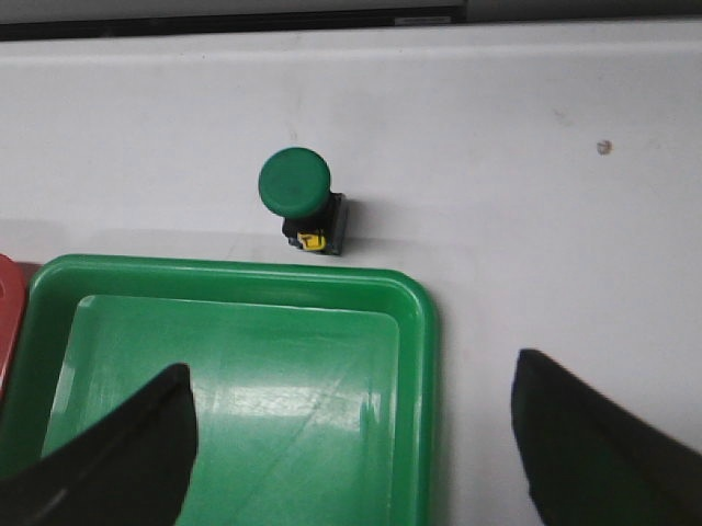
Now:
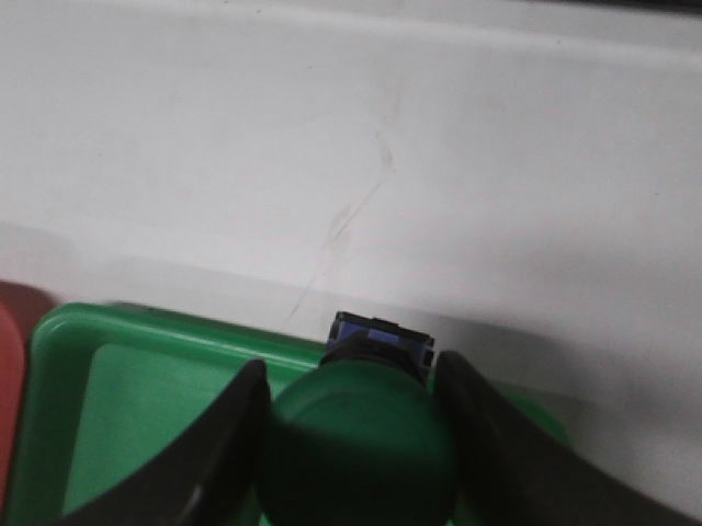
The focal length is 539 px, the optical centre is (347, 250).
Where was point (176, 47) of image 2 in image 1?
[141, 88]
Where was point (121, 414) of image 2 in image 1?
[99, 348]
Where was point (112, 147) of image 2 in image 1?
[95, 158]
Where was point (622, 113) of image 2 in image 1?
[449, 88]
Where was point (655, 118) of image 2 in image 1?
[472, 88]
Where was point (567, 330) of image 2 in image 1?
[432, 233]
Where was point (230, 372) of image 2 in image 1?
[185, 301]
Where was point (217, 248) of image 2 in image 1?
[173, 214]
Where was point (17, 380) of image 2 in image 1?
[17, 314]
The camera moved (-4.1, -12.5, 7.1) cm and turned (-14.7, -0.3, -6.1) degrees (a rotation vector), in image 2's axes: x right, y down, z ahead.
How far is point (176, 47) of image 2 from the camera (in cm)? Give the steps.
Match in image 1: (141, 88)
Lens distortion: small
Without the rotation = (141, 88) rotated by (14.7, 0.3, 6.1) degrees = (147, -104)
Disparity in y = -104 - 47 = -151 px
Pixels from centre = -104 - 250 = -354 px
Depth = (focal length · move down - pixels from centre · move ahead) / disparity = (539 · (-12.5) - (-354) · 7.1) / (-151) = (-6737.5 - (-2513.4)) / (-151) = -4224.1 / (-151) = 28.0 cm
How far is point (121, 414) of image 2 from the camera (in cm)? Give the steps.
Match in image 1: (99, 348)
Lens distortion: small
Without the rotation = (99, 348) rotated by (14.7, 0.3, 6.1) degrees = (103, 182)
Disparity in y = 182 - 414 = -232 px
Pixels from centre = 182 - 250 = -68 px
Depth = (focal length · move down - pixels from centre · move ahead) / disparity = (539 · (-12.5) - (-68) · 7.1) / (-232) = (-6737.5 - (-482.8)) / (-232) = -6254.7 / (-232) = 27.0 cm
